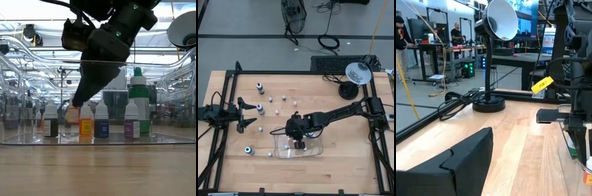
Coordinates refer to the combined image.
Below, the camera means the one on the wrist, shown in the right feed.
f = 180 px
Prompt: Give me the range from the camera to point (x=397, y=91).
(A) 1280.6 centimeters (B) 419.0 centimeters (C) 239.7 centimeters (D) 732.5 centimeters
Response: B

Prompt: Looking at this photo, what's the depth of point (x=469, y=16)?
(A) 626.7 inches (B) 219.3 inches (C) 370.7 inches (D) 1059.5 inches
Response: B

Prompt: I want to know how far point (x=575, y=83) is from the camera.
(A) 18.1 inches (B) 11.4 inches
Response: B

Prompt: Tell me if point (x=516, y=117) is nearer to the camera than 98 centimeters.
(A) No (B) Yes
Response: B

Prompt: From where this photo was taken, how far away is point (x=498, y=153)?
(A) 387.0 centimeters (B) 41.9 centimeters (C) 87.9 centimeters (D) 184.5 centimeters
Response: B

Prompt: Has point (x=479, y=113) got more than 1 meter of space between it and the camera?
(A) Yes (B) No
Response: B

